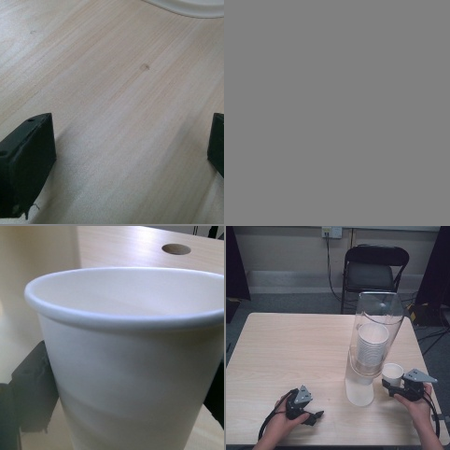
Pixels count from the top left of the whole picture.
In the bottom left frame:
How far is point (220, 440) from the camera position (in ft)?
0.457

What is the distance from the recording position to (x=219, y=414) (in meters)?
0.079

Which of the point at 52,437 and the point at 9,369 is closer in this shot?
the point at 52,437

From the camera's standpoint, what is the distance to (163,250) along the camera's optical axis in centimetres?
35.9

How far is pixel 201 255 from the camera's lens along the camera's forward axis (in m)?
0.345

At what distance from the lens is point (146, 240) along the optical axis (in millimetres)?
398

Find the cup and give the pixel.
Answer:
[139, 361]

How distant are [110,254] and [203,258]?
15.5cm

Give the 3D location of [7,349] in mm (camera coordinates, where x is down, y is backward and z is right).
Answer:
(11, -184, -96)

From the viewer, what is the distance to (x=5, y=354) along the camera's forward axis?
0.589 feet

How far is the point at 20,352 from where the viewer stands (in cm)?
18.1

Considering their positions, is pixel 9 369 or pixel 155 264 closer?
pixel 9 369

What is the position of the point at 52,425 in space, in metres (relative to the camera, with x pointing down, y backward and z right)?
(0.062, -0.142, -0.042)

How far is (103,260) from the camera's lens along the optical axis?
1.106 feet

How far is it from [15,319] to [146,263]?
0.737ft

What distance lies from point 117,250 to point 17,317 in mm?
242

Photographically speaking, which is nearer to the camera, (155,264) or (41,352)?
(41,352)
